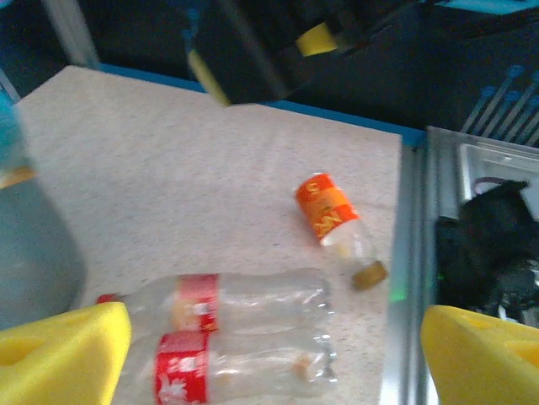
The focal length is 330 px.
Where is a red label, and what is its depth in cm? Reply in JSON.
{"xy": [182, 350], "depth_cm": 29.2}
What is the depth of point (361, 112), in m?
0.627
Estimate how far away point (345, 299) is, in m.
0.390
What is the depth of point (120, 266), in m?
0.408
